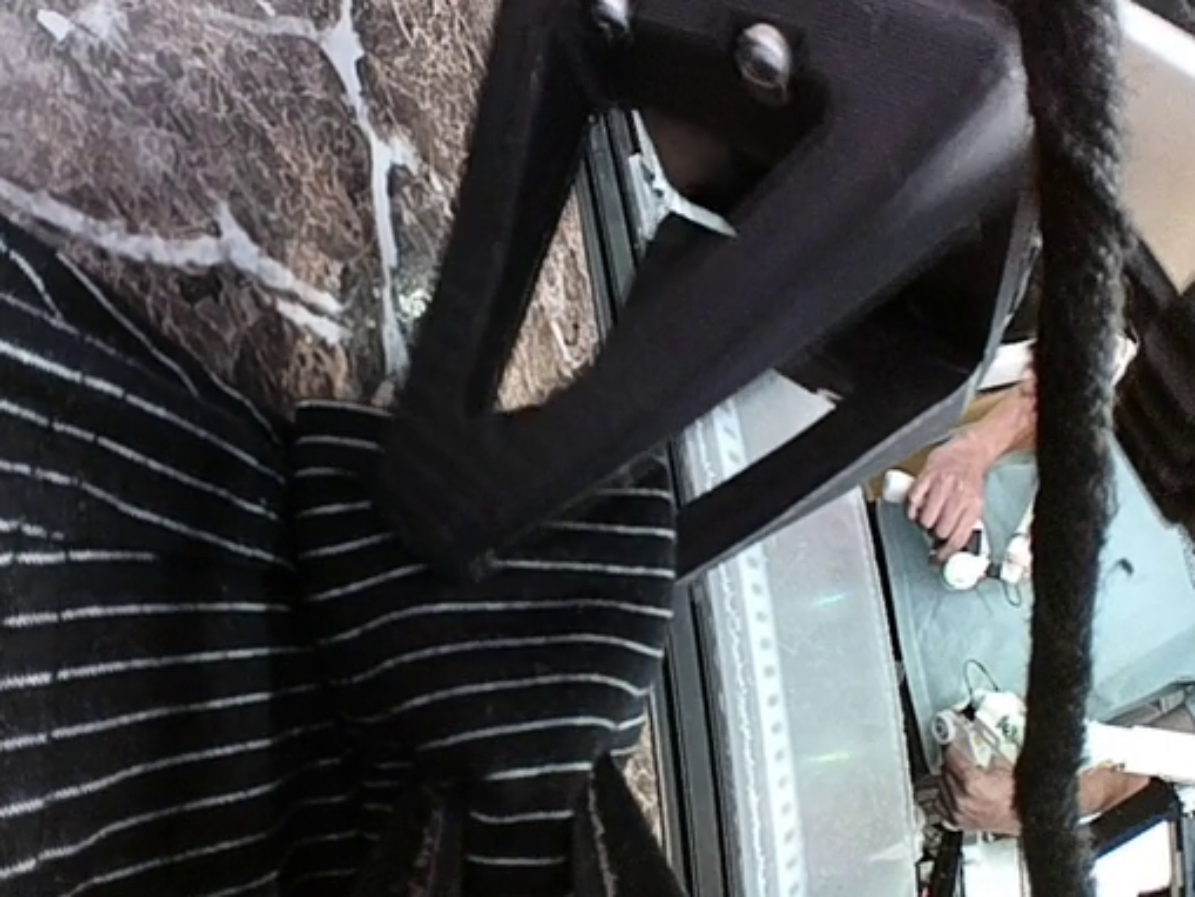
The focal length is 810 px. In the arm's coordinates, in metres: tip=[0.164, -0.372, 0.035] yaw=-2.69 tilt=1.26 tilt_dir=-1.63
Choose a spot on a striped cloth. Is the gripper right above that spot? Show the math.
Striped cloth: pixel (111, 656)
Where the gripper would land: (355, 788)
Gap right in the picture ≈ -0.046 m
Gap up in the picture ≈ 0.010 m
Picture right, in the arm's axes = (cos(yaw), sin(yaw)) = (cos(-2.69), sin(-2.69)) = (-0.900, -0.436)
Picture up, in the arm's axes = (-sin(yaw), cos(yaw)) = (0.436, -0.900)
Move = gap right × picture right + gap up × picture up = -0.046 × (-0.900, -0.436) + 0.010 × (0.436, -0.900) = (0.046, 0.011) m
Target = tip + move = (0.164, -0.372) + (0.046, 0.011) = (0.210, -0.361) m
Length of the move = √(0.046² + 0.011²) = 0.047 m
Lined up (within 0.02 m)? 0.047 ≥ 0.02, so no
